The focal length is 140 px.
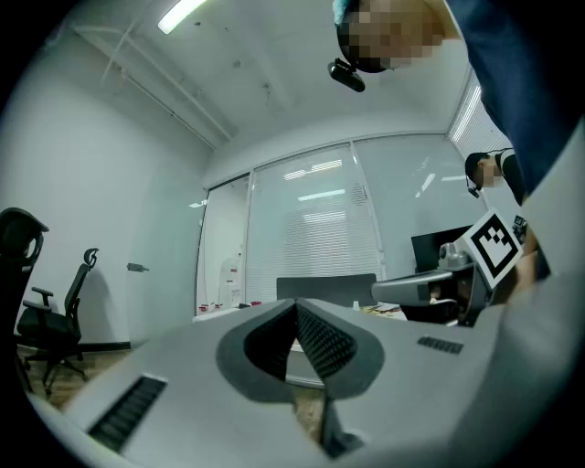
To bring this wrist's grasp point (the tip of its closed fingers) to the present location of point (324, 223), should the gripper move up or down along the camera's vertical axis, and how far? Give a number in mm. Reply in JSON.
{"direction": "up", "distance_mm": 146}

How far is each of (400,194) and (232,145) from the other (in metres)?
2.655

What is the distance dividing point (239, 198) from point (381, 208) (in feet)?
8.159

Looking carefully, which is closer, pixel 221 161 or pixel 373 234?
pixel 373 234

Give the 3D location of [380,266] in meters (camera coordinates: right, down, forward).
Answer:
(0.645, 0.243, 0.919)

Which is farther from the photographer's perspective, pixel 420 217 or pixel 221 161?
pixel 221 161

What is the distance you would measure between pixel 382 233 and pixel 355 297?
53.6 cm

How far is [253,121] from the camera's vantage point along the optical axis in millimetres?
2083

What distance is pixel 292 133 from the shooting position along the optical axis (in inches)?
64.60

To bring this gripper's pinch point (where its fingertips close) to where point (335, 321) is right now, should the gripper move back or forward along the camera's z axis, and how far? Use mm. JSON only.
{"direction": "back", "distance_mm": 43}

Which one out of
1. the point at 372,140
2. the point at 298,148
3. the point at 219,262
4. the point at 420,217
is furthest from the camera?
the point at 219,262

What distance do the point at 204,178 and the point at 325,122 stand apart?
6.980ft

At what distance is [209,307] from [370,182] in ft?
9.123

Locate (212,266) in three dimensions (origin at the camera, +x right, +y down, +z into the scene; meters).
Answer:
(-1.473, 0.585, 2.234)

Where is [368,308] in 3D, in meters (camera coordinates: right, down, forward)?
(0.522, 0.524, 0.831)

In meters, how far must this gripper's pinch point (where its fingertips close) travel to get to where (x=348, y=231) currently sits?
1.077

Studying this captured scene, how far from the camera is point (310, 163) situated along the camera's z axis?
1.431 m

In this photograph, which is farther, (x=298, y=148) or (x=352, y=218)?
(x=298, y=148)

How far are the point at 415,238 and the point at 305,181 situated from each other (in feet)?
3.621

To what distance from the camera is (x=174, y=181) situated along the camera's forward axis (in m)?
1.538

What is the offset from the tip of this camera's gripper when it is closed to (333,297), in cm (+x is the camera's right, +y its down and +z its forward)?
(28.4, 42.6, 85.3)

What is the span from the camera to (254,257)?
1365 millimetres

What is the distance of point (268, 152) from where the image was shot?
169.7 centimetres

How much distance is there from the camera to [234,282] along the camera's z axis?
2375mm

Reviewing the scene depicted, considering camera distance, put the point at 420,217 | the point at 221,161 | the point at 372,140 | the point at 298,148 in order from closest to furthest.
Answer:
1. the point at 420,217
2. the point at 372,140
3. the point at 298,148
4. the point at 221,161

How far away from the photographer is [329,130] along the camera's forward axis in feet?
4.727

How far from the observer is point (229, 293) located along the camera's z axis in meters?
2.215
